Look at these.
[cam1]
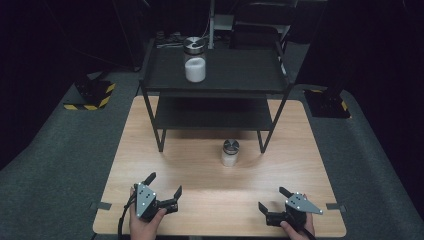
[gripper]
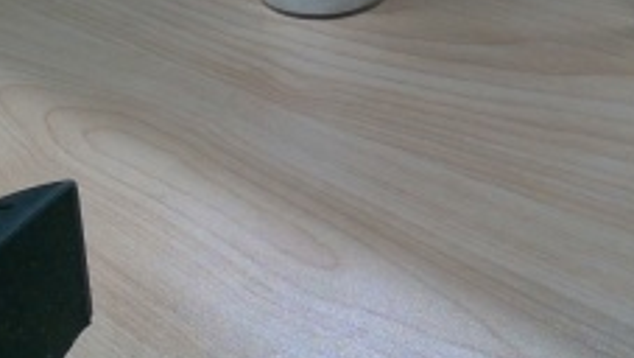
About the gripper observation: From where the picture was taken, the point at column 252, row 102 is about 21.4 centimetres away.
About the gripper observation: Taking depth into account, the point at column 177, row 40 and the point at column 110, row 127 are 5.7 centimetres apart.
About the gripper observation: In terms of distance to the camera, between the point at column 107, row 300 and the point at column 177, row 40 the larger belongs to the point at column 177, row 40.
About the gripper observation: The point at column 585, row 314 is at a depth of 14.6 centimetres.
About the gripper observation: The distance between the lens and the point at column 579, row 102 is 20.4 centimetres.
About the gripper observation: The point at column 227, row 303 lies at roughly 15.4 centimetres from the camera.
